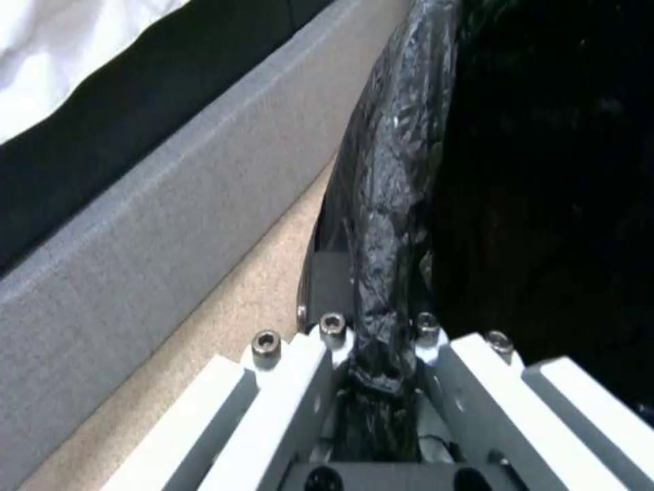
What's the depth to the spot at pixel (16, 209)? -> The camera is separated from the spot at pixel (16, 209) by 0.300m.
What's the depth to the spot at pixel (28, 237)? -> The camera is separated from the spot at pixel (28, 237) by 0.315m.
What's the depth to the spot at pixel (258, 236)? -> The camera is separated from the spot at pixel (258, 236) by 0.536m.
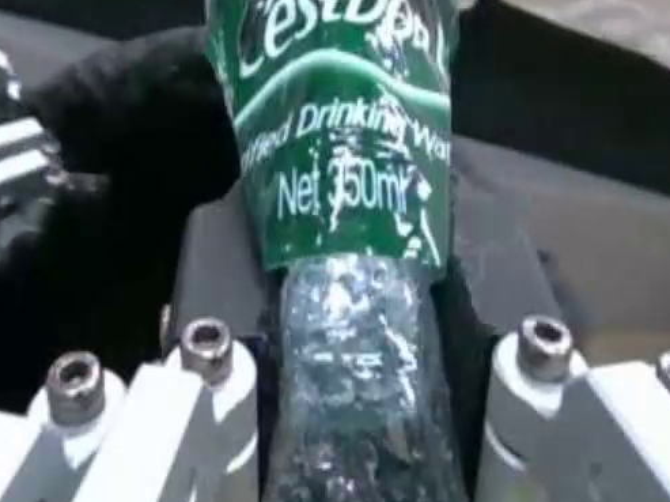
What's the depth to the spot at pixel (623, 196)? -> The camera is separated from the spot at pixel (623, 196) by 0.803m.
What's the depth to the spot at pixel (533, 38)? -> The camera is separated from the spot at pixel (533, 38) by 0.676m.
What's the depth to the spot at pixel (594, 251)? -> The camera is separated from the spot at pixel (594, 251) by 0.833m.
